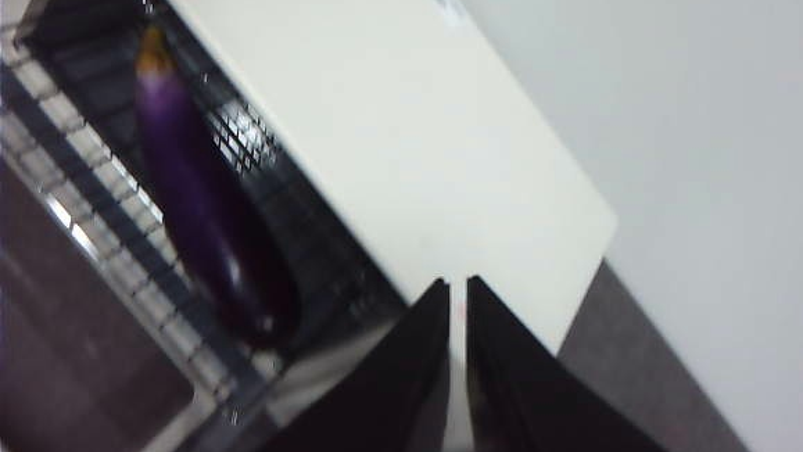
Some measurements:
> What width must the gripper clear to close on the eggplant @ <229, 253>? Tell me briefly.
44 mm wide.
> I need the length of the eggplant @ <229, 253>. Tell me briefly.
Best guess, 172 mm.
